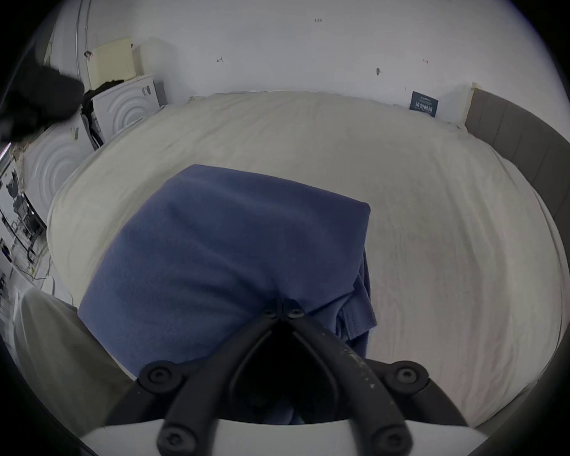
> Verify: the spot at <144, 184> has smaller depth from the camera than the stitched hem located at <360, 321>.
No
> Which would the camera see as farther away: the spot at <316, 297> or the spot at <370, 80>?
spot at <370, 80>
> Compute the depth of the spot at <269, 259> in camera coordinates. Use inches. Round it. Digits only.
5
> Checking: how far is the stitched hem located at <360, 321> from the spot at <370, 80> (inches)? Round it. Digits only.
45
